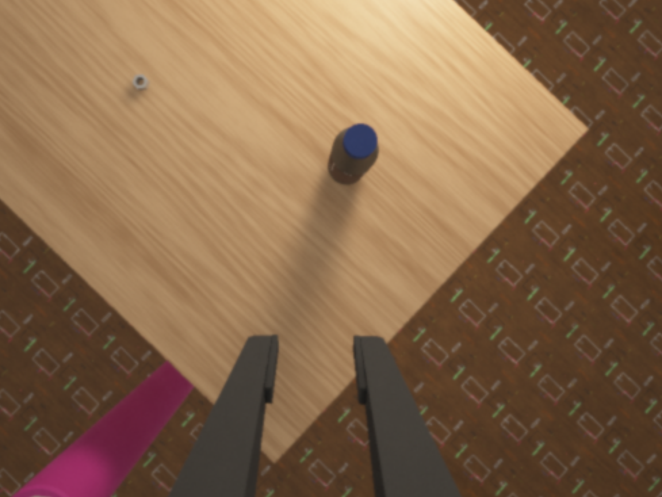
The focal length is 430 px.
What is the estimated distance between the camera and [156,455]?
141.5 centimetres

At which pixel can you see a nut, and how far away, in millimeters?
(138,79), 494 millimeters

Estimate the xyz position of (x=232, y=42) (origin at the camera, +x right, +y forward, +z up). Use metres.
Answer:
(-0.120, 0.503, 0.250)

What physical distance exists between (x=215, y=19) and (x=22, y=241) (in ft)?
4.142

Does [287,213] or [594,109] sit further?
[594,109]

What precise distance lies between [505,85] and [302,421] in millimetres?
475

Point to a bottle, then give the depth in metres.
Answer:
(352, 153), 0.376 metres

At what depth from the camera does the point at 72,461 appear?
54.2cm

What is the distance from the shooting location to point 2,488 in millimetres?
1391

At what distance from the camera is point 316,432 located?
144.2cm

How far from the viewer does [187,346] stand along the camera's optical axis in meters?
0.510

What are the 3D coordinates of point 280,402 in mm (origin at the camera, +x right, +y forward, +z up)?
(-61, 518, -183)

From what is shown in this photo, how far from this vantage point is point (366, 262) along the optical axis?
519 mm

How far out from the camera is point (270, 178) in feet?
1.674

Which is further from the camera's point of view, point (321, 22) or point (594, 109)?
point (594, 109)

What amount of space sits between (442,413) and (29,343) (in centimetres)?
137.8

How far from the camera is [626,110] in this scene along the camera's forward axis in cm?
146.9

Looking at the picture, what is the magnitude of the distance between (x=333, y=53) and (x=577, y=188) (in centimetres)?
126.4
